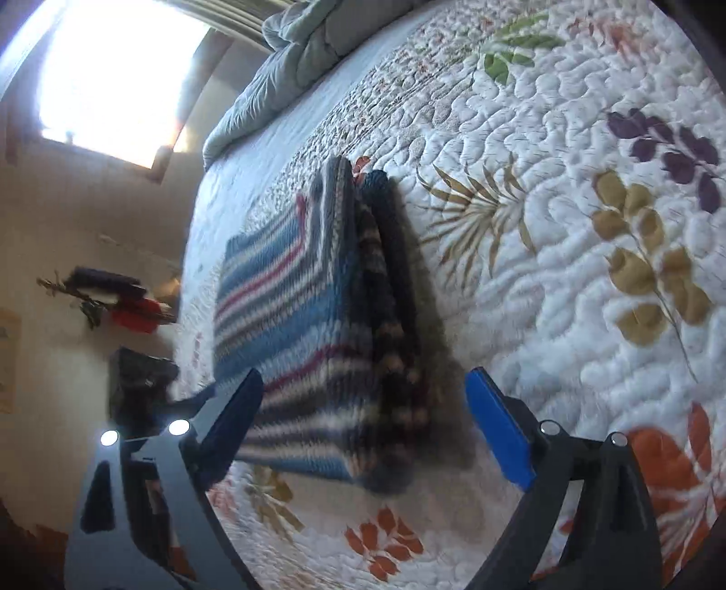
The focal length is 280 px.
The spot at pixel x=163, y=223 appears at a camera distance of 203 cm.
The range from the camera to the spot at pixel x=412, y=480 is 16 cm.
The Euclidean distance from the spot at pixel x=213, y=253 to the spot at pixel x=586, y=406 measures 93 cm.
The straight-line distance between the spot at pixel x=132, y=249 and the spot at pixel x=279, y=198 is 262 cm.
